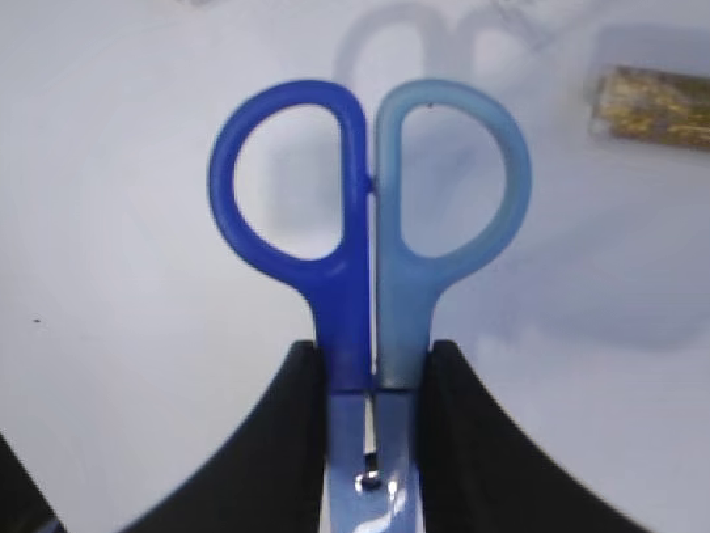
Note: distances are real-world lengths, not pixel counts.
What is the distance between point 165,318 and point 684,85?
0.443 feet

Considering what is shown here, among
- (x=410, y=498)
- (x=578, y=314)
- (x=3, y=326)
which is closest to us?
(x=410, y=498)

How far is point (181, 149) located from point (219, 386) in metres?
0.065

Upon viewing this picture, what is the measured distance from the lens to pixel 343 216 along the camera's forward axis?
0.356 ft

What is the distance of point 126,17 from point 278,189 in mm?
53

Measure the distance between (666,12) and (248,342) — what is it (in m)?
0.124

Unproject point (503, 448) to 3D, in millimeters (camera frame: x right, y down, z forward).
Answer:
(19, 23, 82)

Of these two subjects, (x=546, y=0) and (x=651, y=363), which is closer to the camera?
(x=546, y=0)

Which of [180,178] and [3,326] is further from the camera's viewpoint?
[3,326]

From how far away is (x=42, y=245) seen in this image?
17.5 centimetres

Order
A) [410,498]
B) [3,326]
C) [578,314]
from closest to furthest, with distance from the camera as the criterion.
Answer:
[410,498]
[578,314]
[3,326]

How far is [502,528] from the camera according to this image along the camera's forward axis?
0.066 metres

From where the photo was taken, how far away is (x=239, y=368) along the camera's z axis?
0.175 metres

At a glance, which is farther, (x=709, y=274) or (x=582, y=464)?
(x=582, y=464)

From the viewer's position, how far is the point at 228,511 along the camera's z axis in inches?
2.78

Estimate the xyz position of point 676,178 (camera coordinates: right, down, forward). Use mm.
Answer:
(69, -19, 136)

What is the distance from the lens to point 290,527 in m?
0.070

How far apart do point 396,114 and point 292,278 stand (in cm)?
3.3

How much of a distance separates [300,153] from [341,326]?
0.055 meters

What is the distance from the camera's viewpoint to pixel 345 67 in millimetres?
143

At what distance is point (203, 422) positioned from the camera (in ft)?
0.601

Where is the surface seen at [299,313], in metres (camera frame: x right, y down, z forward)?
(-0.014, 0.012, 0.166)

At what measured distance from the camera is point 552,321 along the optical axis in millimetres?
152
